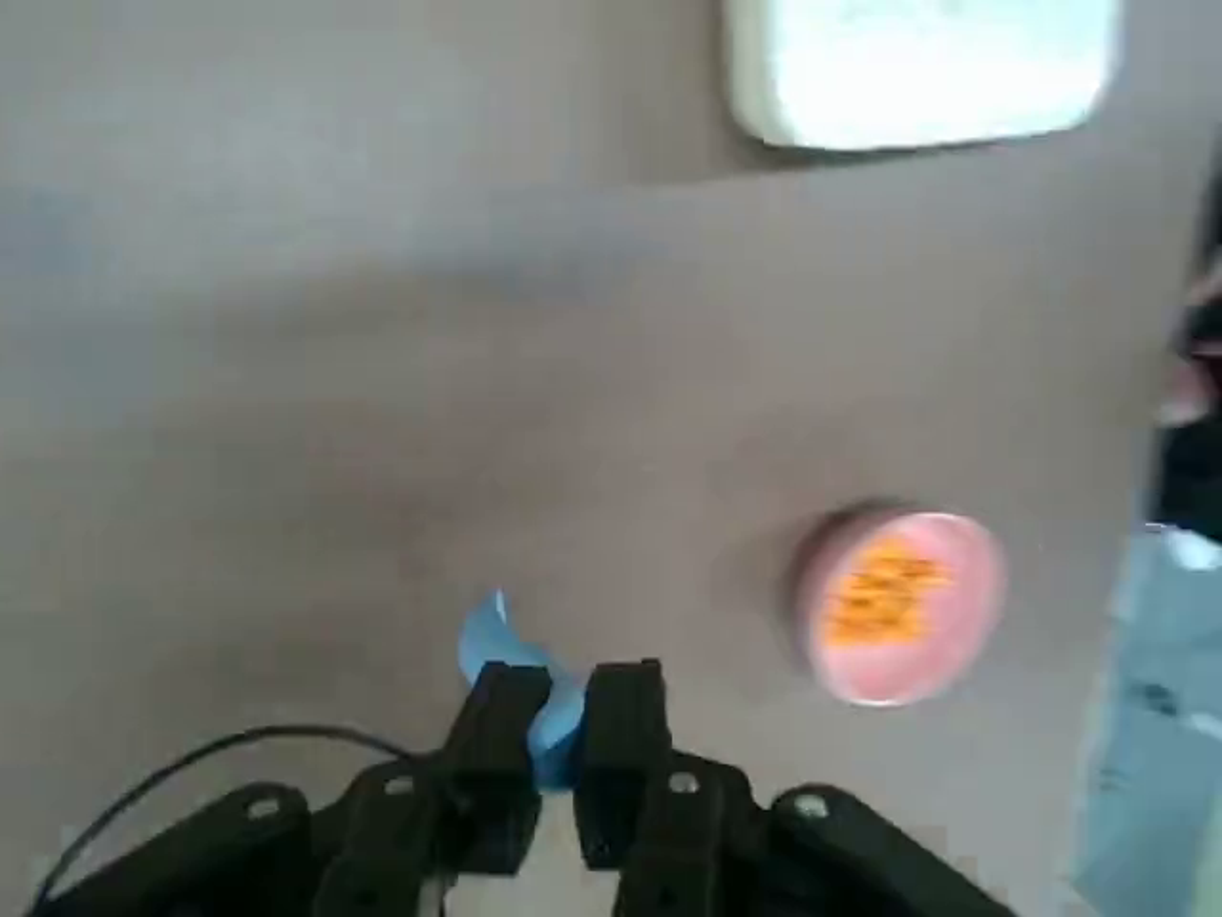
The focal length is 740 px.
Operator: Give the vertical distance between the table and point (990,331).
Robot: Approx. 0.0 inches
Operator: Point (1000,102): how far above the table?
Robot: Approx. 2.8 inches
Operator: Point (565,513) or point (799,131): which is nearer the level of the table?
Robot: Point (565,513)
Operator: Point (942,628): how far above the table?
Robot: Approx. 1.7 inches
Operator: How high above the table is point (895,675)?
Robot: Approx. 1.7 inches
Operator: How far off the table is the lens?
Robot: Approx. 14.5 inches
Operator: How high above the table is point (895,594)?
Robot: Approx. 1.2 inches
